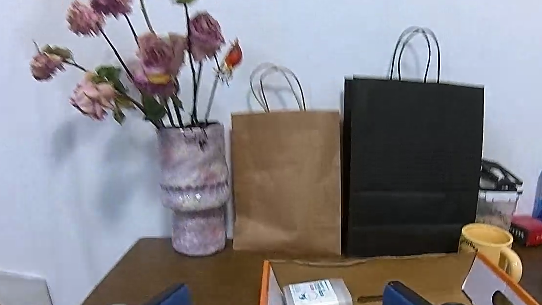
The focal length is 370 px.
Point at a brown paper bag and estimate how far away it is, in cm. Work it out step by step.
Position in the image: (285, 152)
Edge pixels: (232, 169), (339, 168)
Apparent span = √((339 − 232)² + (169 − 168)²) = 107 px
Physical span ≈ 20.6 cm
Depth = focal length × physical span / apparent span = 370 × 20.6 / 107 = 71.2 cm
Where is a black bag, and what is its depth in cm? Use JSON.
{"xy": [412, 137], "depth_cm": 60.8}
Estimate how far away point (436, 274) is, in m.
0.519
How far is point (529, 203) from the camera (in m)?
0.757
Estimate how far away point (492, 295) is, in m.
0.449
